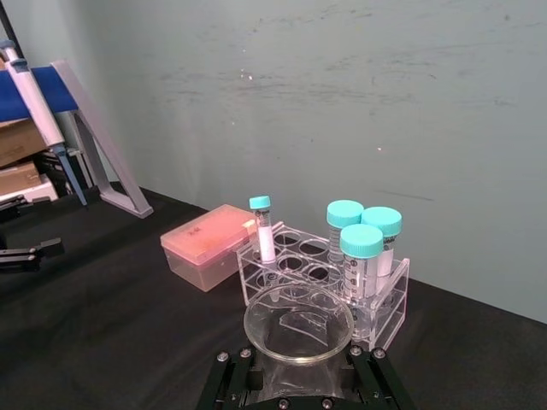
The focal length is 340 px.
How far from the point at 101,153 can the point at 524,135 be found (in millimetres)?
1378

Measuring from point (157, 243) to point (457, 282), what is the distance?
0.571m

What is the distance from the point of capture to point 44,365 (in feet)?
1.120

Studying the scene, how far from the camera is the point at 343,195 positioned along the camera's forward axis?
29.72 inches

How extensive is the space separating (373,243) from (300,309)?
0.127 m

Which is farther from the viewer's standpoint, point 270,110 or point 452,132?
point 270,110

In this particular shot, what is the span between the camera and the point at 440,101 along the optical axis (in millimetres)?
551

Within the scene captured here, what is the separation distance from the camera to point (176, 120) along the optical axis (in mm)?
1043

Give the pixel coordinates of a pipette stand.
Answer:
(93, 137)

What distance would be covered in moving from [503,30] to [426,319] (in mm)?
416

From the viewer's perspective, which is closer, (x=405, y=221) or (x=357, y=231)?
(x=357, y=231)

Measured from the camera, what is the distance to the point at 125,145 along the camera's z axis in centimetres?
133.1

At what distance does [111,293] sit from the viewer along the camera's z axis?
42.8 cm

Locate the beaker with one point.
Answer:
[298,325]

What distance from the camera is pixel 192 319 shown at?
373mm

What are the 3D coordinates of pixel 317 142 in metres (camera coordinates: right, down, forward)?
(0.098, -0.140, 0.740)

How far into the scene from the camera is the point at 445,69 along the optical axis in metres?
0.528

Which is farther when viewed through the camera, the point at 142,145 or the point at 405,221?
the point at 142,145

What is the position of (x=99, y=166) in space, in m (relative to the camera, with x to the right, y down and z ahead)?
(-0.352, -0.079, 0.679)
